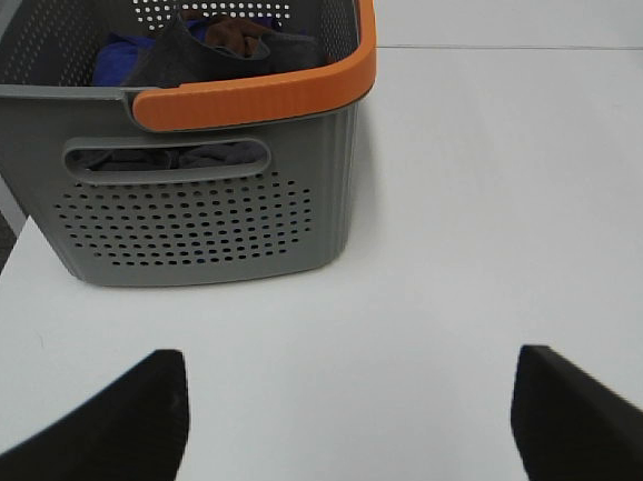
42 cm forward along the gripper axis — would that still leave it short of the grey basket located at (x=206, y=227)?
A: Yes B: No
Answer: B
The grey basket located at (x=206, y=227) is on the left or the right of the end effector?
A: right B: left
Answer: B
